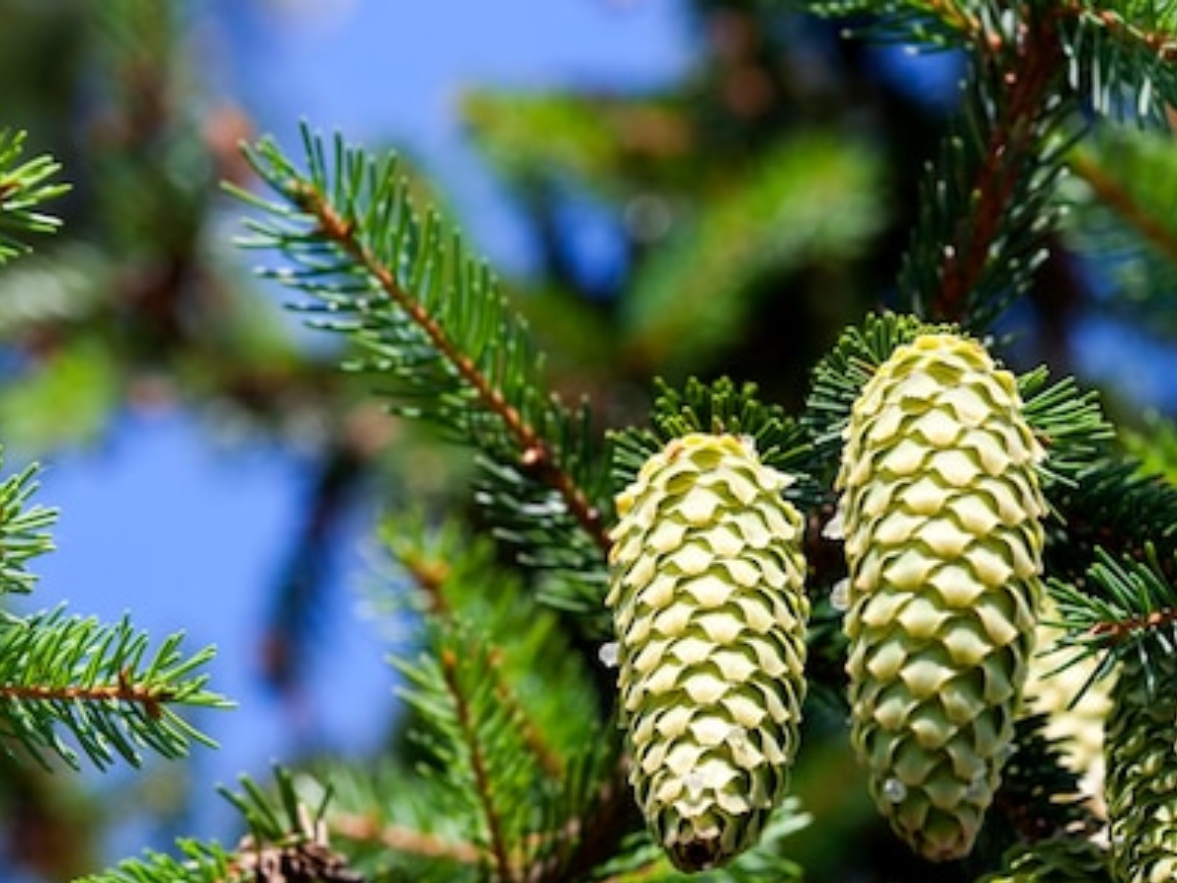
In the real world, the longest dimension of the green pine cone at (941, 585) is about four inches.
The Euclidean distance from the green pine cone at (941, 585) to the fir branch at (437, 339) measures six inches.
